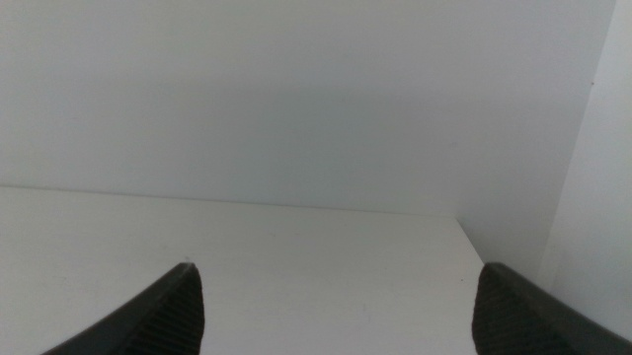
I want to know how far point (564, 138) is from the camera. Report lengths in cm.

62.6

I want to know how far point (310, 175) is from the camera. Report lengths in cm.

65.8

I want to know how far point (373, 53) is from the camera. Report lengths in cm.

59.0

